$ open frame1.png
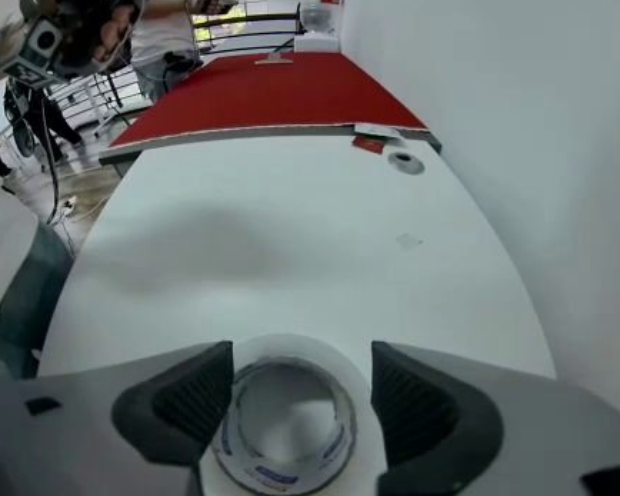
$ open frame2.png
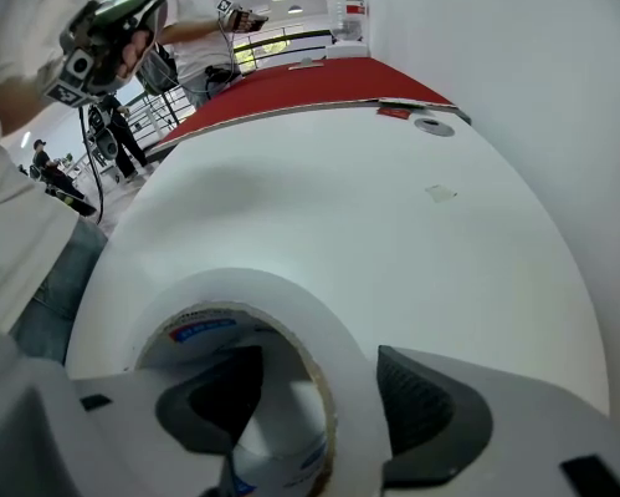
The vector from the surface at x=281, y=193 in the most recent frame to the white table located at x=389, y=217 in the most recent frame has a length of 4.4 in.
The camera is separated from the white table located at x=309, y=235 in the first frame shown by 10.1 in.
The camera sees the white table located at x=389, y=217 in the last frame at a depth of 6.2 in.
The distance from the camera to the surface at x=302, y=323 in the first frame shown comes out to 7.7 in.
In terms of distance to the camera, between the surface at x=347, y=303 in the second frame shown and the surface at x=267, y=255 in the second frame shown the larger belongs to the surface at x=267, y=255 in the second frame shown.
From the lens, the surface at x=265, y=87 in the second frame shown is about 22.1 in away.
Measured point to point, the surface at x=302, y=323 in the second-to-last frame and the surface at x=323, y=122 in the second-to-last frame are 16.8 in apart.
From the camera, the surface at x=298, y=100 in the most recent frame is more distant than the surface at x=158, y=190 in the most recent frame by 5.1 in.
